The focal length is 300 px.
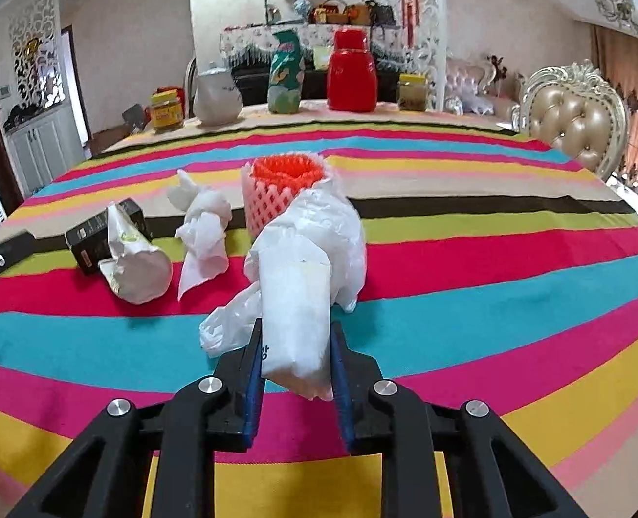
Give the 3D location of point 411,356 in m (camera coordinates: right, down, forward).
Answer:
(0.059, 0.061, 0.177)

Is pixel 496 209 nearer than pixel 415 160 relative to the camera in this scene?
Yes

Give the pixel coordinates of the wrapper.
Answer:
(137, 261)

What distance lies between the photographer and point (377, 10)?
6.478ft

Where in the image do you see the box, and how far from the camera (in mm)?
(87, 238), 220 mm

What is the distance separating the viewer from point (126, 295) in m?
0.195

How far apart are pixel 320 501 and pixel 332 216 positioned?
16.1 cm

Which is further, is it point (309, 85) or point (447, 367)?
point (309, 85)

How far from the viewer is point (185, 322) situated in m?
0.198

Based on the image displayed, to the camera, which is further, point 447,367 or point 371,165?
point 371,165

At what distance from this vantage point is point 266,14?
194.9 centimetres

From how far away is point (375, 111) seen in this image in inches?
29.36

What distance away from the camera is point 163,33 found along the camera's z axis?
242.8 centimetres

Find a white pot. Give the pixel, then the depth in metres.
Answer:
[216, 97], 0.618 metres

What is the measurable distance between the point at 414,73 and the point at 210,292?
2.740 meters

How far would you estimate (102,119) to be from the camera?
294.5cm

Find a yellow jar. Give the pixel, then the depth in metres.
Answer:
(166, 112), 0.661 metres

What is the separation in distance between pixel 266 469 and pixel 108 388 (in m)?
0.116

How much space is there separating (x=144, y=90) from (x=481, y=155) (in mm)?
3850

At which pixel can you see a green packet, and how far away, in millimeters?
(286, 75), 674 millimeters

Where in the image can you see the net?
(282, 189)

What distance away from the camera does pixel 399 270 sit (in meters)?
0.240

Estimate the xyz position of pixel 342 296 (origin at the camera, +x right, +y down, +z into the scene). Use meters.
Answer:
(0.015, 0.024, 0.190)
